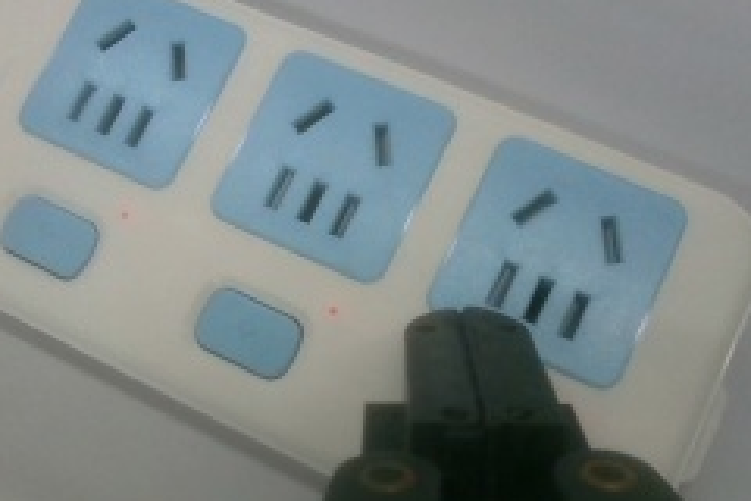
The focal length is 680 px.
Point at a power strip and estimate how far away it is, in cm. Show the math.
Pixel: (273, 227)
Edge pixels: (219, 420), (367, 50)
Span in the image = sqrt((367 - 219)^2 + (420 - 50)^2) = 399 px
True span ≈ 6.9 cm
Depth = focal length * true span / span in the image = 680 * 6.9 / 399 = 11.8 cm
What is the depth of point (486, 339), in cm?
8.8
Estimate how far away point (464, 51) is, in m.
0.150
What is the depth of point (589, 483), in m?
0.069
